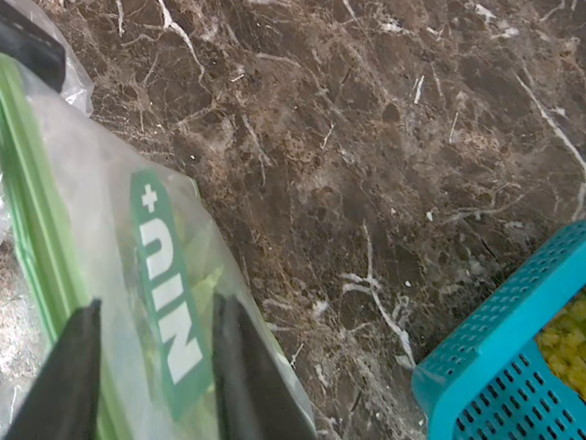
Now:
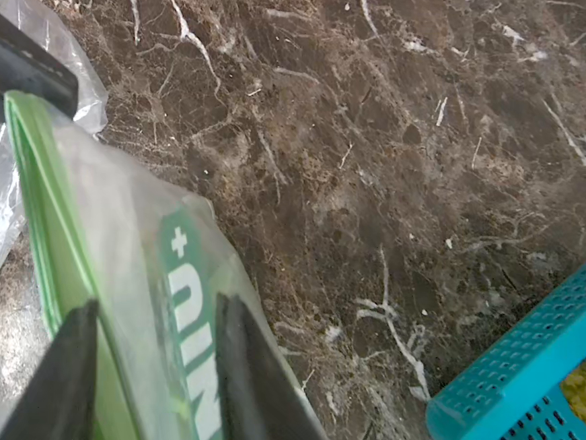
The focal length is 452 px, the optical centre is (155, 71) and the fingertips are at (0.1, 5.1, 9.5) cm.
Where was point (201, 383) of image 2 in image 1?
[174, 327]
